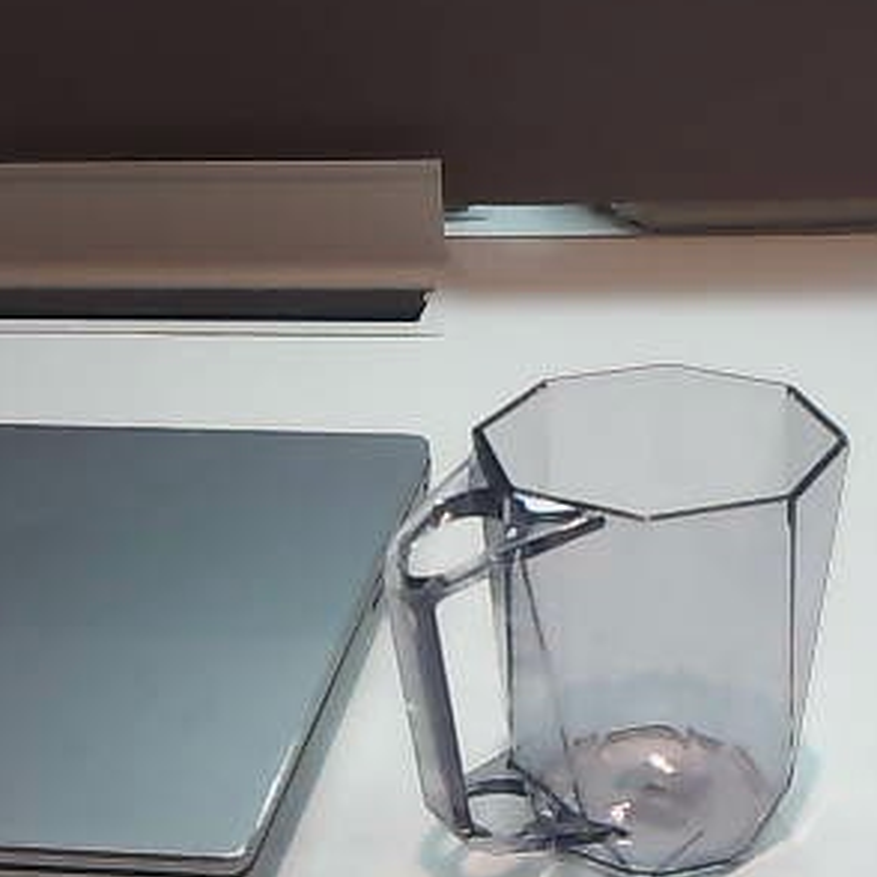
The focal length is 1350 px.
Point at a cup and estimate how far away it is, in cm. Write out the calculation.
Position in the image: (645, 705)
Opposite edges: (559, 851), (641, 369)
Apparent size = sqrt((641 - 559)**2 + (851 - 369)**2) = 489 px
Real size ~ 11.7 cm
Depth = focal length * real size / apparent size = 1350 * 11.7 / 489 = 32.3 cm
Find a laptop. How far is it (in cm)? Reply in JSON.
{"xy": [16, 663], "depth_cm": 37.6}
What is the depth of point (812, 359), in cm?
60.2
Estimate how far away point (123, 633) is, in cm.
38.6
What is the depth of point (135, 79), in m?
0.73
